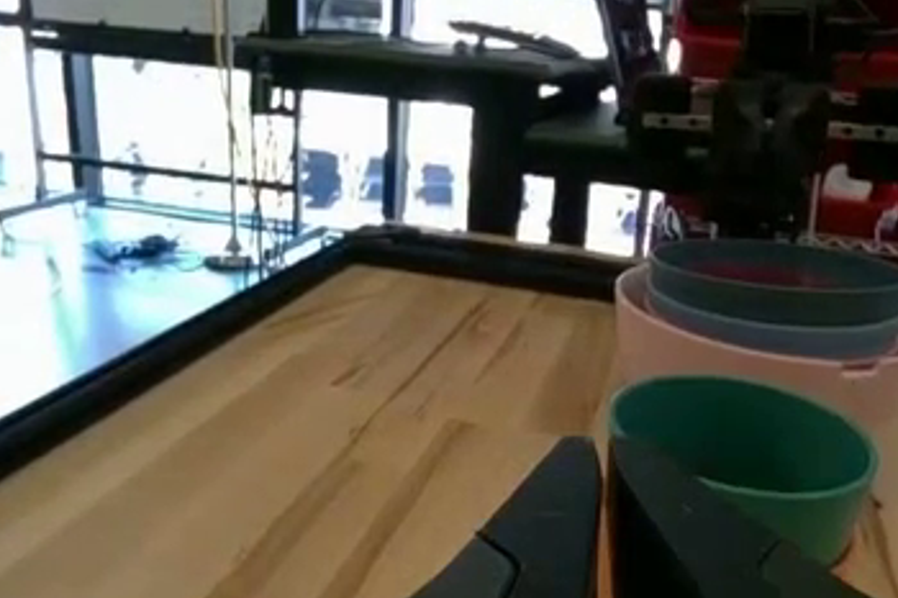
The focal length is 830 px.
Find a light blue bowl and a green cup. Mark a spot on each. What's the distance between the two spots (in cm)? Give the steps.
Light blue bowl: pixel (840, 345), depth ≈ 42.5 cm
Green cup: pixel (773, 450), depth ≈ 26.8 cm
Gap across the image ≈ 8.8 cm
Depth gap = 42.5 − 26.8 = 15.7 cm
Total distance = √(gap across the image² + depth gap²) = √(8.8² + 15.7²) = 18.0 cm
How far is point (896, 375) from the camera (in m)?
0.431
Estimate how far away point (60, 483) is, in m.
0.405
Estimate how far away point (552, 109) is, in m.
1.169
